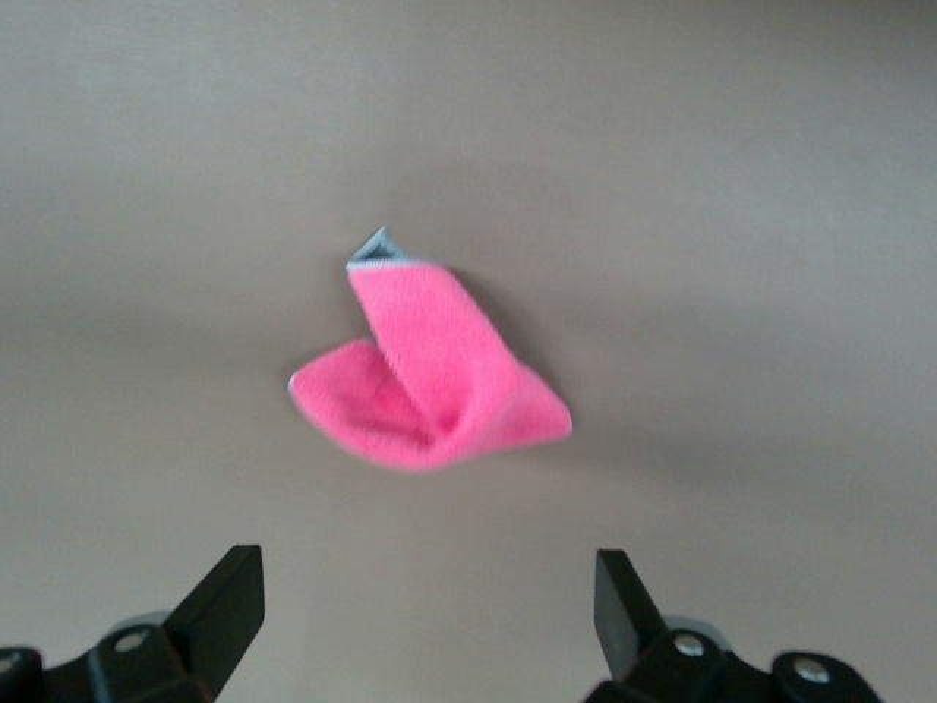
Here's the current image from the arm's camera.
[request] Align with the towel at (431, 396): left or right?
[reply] Left
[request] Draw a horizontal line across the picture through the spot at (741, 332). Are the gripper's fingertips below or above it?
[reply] Below
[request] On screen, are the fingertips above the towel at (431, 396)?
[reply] No
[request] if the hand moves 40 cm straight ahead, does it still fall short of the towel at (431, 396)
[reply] No
